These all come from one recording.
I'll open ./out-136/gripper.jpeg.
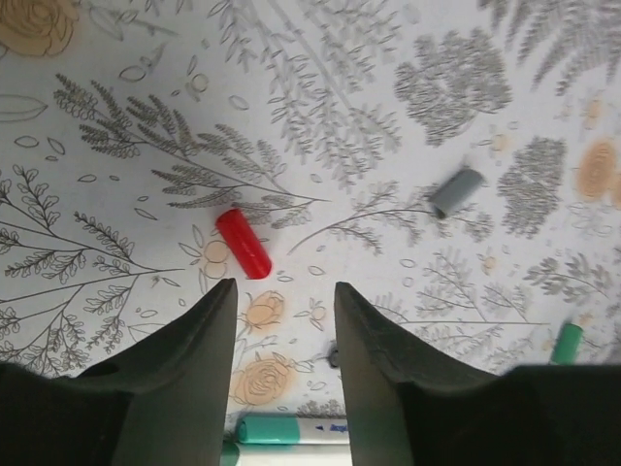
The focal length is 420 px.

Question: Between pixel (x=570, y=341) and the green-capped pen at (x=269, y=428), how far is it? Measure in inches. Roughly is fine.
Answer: About 9 in.

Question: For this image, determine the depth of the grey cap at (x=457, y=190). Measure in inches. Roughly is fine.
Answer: About 9 in.

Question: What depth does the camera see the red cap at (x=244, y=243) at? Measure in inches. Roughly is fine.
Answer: About 7 in.

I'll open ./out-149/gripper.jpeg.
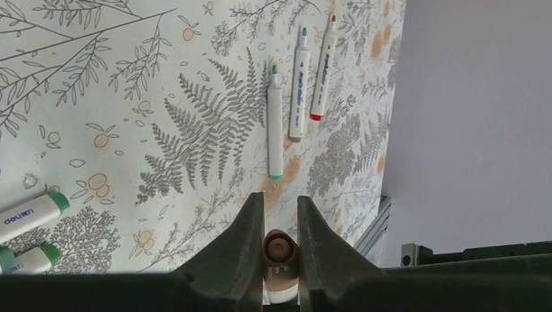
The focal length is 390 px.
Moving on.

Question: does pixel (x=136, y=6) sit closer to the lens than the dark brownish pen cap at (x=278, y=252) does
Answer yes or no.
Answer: No.

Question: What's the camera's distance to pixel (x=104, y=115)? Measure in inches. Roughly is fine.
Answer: About 9 in.

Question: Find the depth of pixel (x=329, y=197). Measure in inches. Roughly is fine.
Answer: About 21 in.

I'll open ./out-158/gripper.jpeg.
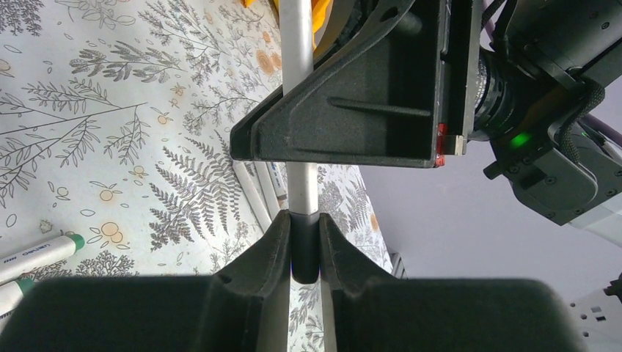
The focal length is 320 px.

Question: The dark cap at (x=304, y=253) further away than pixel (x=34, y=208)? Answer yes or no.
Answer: No.

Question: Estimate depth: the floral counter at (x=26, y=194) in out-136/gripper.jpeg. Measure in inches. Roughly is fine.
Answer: About 5 in.

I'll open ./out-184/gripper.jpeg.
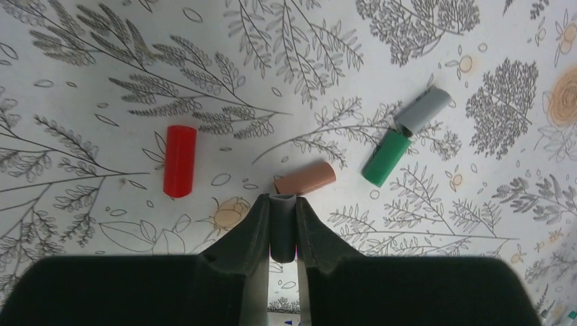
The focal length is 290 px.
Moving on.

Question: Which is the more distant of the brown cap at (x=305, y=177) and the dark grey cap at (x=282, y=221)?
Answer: The brown cap.

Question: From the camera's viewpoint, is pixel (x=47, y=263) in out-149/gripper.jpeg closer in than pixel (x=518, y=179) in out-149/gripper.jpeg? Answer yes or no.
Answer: Yes.

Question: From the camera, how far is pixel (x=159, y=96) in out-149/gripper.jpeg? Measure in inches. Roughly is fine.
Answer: About 10 in.

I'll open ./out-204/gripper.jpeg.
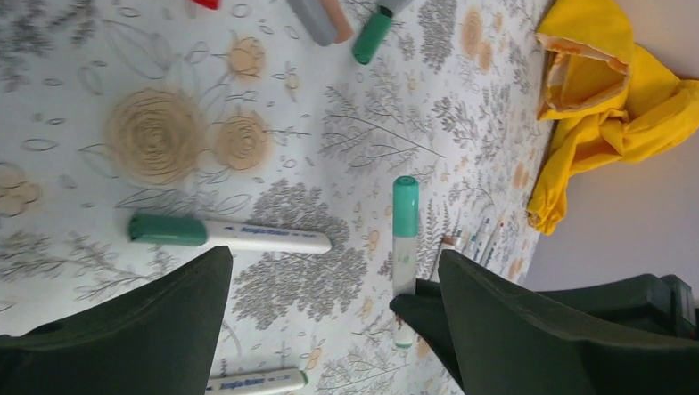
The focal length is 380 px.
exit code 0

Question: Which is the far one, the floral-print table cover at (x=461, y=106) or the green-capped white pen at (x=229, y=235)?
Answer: The floral-print table cover.

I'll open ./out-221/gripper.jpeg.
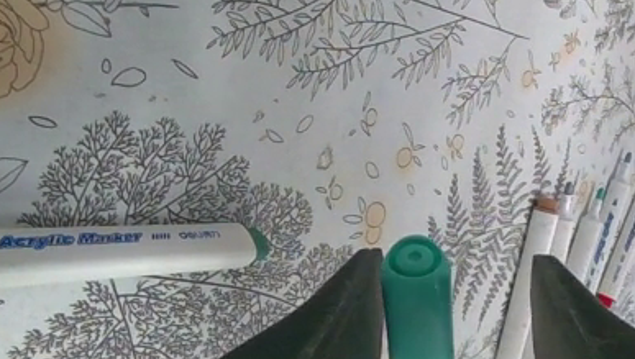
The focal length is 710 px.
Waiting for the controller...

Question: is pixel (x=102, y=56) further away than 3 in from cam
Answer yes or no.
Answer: Yes.

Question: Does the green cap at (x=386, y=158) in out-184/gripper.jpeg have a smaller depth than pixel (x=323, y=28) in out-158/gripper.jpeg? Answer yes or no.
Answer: Yes.

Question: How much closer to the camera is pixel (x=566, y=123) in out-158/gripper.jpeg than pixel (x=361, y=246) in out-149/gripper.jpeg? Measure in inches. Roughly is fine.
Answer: 21 in.

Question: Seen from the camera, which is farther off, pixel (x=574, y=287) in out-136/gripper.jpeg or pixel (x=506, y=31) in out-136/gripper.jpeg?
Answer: Pixel (x=574, y=287) in out-136/gripper.jpeg.

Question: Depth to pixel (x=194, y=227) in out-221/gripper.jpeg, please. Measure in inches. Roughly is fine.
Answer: About 8 in.

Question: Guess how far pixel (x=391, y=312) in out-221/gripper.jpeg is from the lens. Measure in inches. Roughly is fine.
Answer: About 5 in.

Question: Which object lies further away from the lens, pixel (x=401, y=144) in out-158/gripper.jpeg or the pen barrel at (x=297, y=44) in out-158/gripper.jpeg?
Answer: Pixel (x=401, y=144) in out-158/gripper.jpeg.

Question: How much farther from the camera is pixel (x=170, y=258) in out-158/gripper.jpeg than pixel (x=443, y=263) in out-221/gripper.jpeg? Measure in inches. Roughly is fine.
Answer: 5 in.

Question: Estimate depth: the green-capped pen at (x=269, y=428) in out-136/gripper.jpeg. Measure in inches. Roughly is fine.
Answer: About 8 in.

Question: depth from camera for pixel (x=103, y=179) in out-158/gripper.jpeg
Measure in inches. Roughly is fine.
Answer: About 9 in.

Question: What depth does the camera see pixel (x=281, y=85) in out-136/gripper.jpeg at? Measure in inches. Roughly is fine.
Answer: About 7 in.

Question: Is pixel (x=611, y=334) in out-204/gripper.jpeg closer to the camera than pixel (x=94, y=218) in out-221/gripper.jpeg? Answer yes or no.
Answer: Yes.

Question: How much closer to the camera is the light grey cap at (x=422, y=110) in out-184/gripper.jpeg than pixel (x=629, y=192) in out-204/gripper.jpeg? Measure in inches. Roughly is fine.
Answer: 22 in.

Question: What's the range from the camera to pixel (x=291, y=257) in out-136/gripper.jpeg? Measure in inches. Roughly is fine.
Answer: About 8 in.

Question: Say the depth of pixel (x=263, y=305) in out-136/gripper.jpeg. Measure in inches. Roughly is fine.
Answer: About 8 in.

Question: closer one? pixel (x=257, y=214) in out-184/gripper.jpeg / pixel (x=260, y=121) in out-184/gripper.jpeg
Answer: Pixel (x=257, y=214) in out-184/gripper.jpeg.

